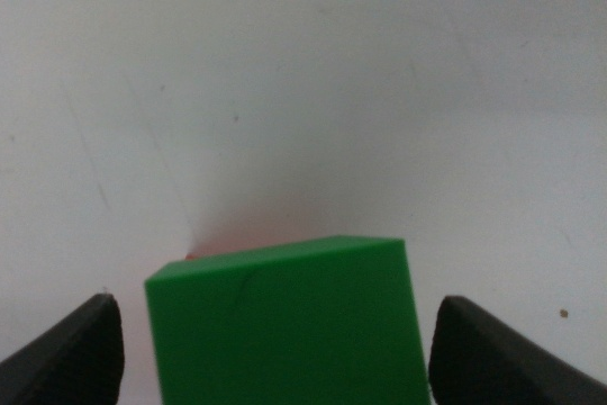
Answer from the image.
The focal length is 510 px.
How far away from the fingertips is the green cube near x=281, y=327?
It measures 0.016 meters.

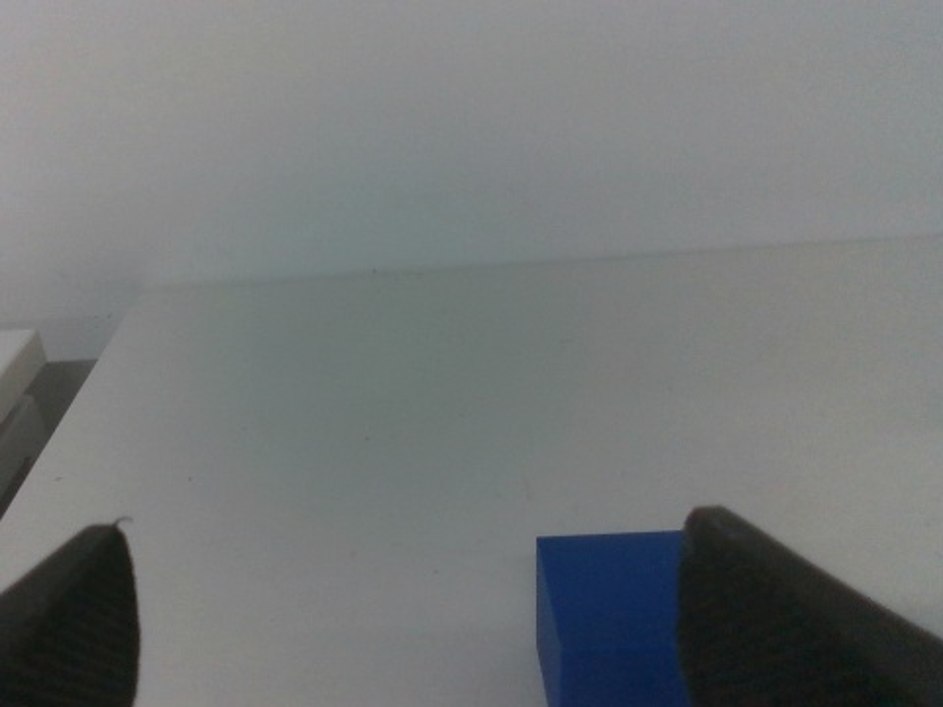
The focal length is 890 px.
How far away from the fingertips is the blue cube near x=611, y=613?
It measures 0.176 meters.

